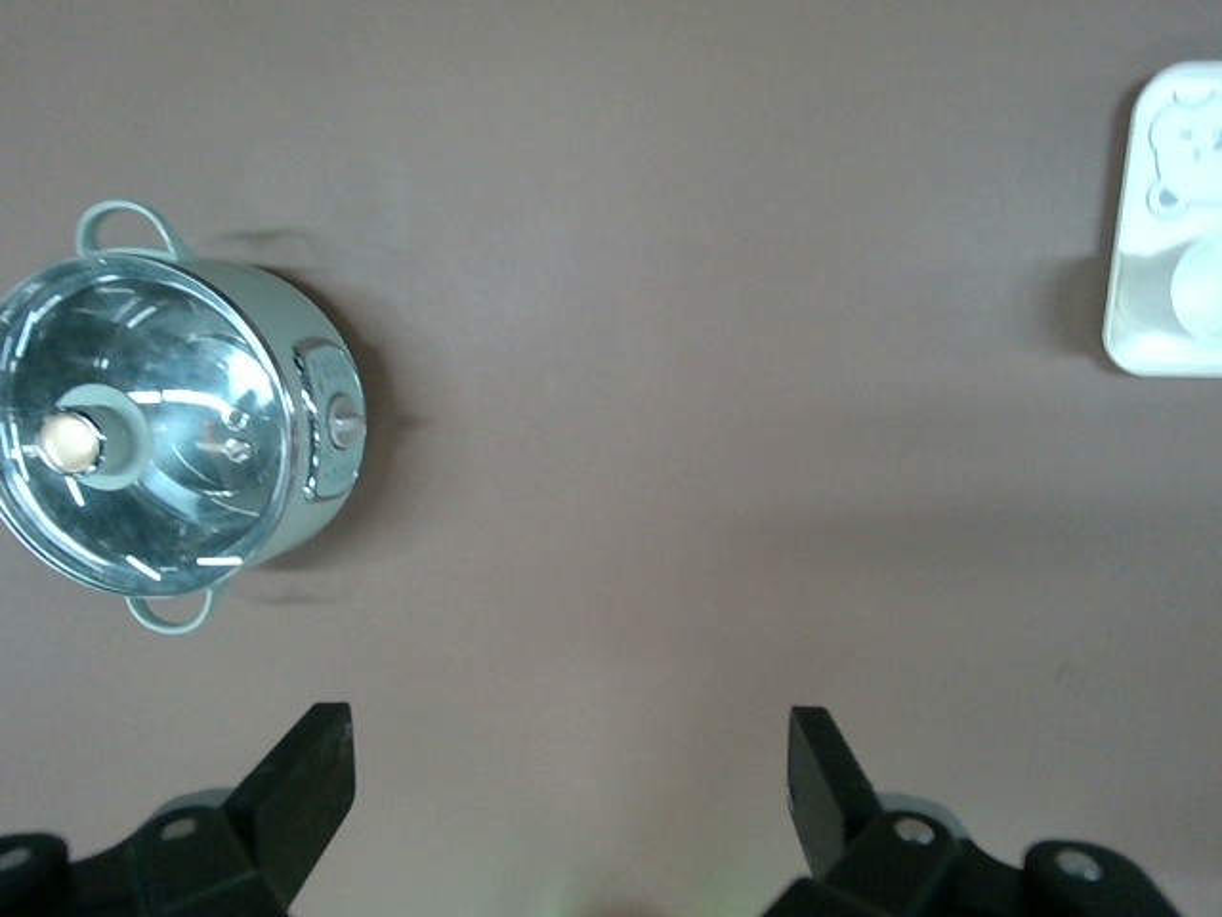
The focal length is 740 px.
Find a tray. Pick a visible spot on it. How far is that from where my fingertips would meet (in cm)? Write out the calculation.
Where the fingertips would meet: pixel (570, 746), depth: about 16.4 cm
Tray: pixel (1156, 247), depth: about 55.6 cm
Ahead = object depth - fingertip depth = 55.6 - 16.4 = 39.2 cm
Right of the fingertips: about 41.9 cm
Down from the fingertips: about -22.8 cm
Total distance = sqrt(ahead^2 + right^2 + down^2) = sqrt(39.2^2 + 41.9^2 + (-22.8)^2) = 61.7 cm
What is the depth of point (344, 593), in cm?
66.3
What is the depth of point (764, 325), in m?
0.593
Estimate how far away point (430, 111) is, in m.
0.586
